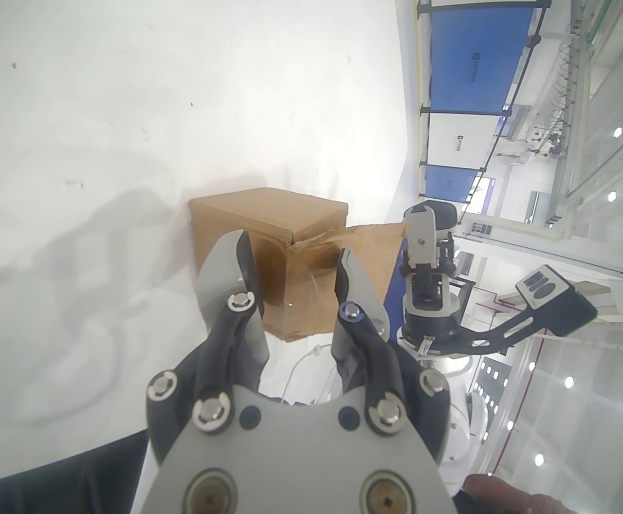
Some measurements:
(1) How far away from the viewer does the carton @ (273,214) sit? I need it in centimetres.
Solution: Looks like 13.6 centimetres.
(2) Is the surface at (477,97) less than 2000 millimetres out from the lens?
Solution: no
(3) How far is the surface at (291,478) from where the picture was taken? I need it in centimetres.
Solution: Depth: 4.8 centimetres.
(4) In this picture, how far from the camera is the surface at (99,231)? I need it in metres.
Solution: Estimated at 0.116 metres.
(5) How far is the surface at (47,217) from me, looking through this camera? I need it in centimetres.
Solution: It's roughly 9.7 centimetres from the lens.
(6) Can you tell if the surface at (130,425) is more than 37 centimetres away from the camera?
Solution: no
